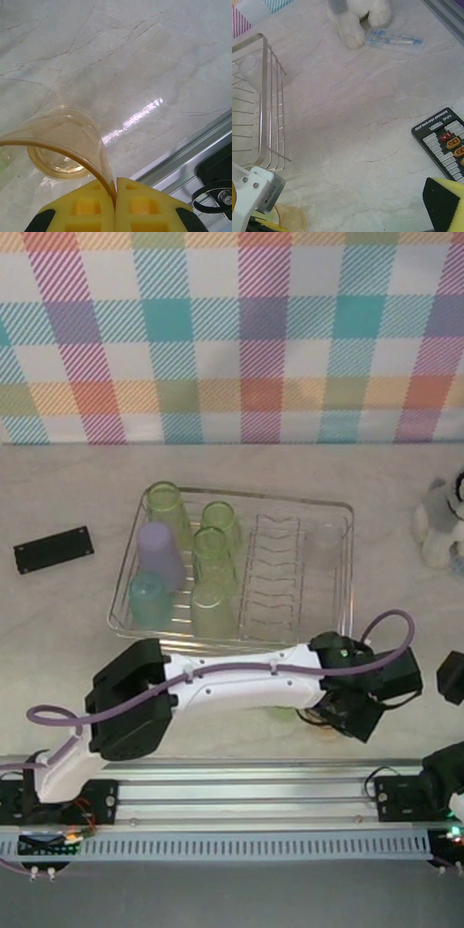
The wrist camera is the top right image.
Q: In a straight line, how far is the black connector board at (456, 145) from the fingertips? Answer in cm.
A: 25.9 centimeters
